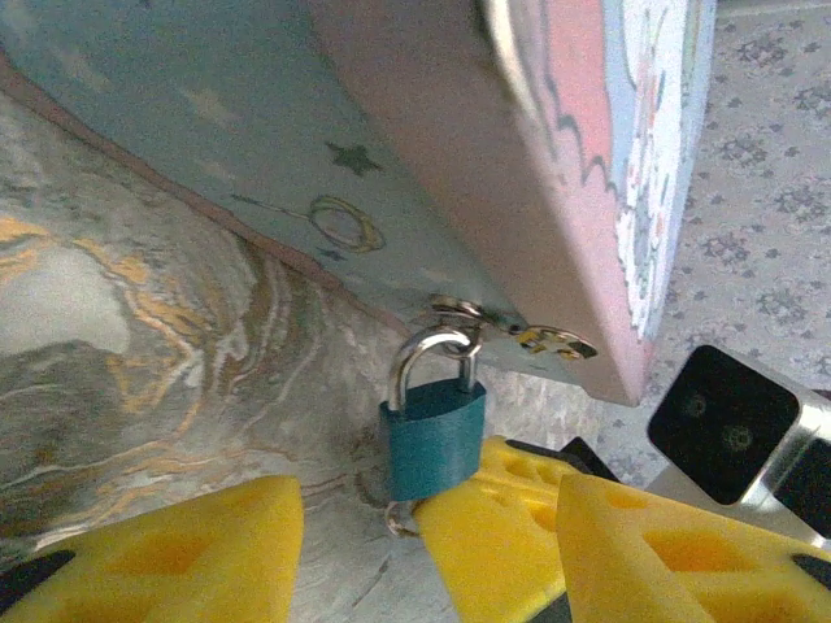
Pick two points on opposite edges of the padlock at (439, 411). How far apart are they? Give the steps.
True size ≈ 2.4 cm
Edge pixels: (381, 417), (483, 408)
Size in the image = sqrt((483 - 381)^2 + (417 - 408)^2) = 102 px
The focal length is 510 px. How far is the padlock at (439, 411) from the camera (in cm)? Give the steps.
Depth = focal length * true size / size in the image = 510 * 2.4 / 102 = 12.0 cm
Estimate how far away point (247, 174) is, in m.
0.079
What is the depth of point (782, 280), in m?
0.569
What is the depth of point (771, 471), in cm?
14.6
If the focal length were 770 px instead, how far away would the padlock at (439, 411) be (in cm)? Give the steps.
Depth = focal length * true size / size in the image = 770 * 2.4 / 102 = 18.1 cm
